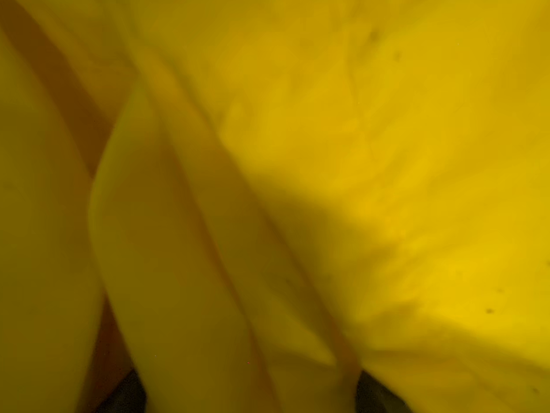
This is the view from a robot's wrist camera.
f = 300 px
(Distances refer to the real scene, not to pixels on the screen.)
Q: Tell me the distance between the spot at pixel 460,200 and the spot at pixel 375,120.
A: 29 mm
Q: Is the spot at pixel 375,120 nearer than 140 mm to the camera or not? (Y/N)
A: Y
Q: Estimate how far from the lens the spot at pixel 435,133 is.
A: 69 mm
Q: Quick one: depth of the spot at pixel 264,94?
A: 64 mm
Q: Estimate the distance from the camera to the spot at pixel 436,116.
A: 68 mm
